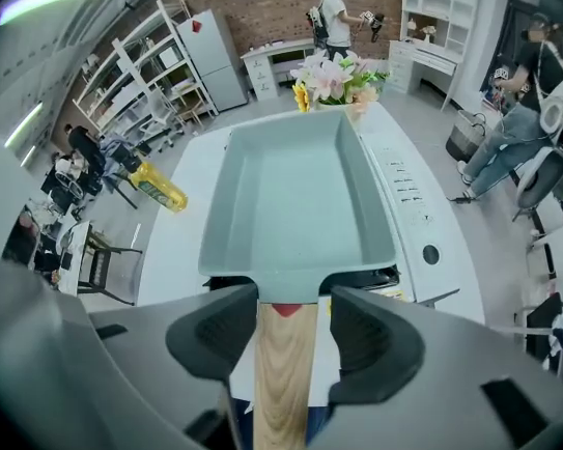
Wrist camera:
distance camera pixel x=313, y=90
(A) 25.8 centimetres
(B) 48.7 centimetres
(A) 25.8 centimetres
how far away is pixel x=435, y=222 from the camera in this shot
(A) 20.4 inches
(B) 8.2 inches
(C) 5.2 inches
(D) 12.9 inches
(B) 8.2 inches
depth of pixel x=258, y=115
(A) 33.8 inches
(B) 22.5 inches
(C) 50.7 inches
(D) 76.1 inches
(D) 76.1 inches
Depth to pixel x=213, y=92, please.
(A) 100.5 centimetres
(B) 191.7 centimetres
(B) 191.7 centimetres
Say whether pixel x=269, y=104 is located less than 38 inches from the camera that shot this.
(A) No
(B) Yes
(A) No
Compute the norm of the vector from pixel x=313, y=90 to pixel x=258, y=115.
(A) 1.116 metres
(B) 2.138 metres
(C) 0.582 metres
(B) 2.138 metres
